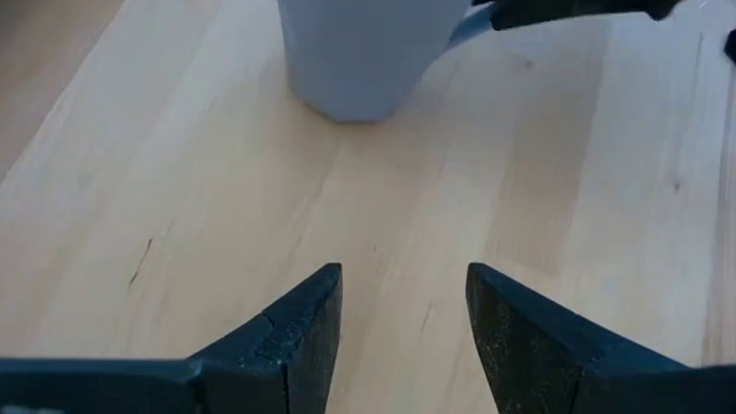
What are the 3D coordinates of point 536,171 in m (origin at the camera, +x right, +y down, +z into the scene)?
(0.102, -0.022, 0.242)

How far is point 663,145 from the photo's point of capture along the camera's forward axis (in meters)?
0.26

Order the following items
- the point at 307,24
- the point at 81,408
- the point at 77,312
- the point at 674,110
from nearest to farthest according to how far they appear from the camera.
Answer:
the point at 81,408
the point at 307,24
the point at 77,312
the point at 674,110

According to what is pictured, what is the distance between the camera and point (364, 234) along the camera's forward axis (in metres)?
0.22

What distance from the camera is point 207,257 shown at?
203mm

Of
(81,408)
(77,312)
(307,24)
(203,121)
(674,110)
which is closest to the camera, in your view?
(81,408)

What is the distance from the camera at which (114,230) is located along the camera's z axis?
19.9 centimetres

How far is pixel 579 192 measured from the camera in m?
0.24

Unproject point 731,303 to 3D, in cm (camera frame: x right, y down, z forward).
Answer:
(22.3, 5.9, 24.4)

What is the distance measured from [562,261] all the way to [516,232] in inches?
1.24

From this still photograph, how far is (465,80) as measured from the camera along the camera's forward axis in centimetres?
24.9

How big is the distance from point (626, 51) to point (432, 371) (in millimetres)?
253

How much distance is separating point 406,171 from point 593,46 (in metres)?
0.17

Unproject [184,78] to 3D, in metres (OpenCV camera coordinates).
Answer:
(-0.102, -0.072, 0.221)

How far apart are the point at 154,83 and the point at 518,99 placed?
0.706 feet

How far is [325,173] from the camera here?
223mm

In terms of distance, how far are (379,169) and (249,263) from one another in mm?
87

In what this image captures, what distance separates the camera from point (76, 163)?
202mm

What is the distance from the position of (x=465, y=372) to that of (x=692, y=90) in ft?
0.83

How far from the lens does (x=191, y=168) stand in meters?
0.21

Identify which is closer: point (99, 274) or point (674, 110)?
point (99, 274)

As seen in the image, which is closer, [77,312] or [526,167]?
[77,312]

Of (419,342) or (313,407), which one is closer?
(313,407)
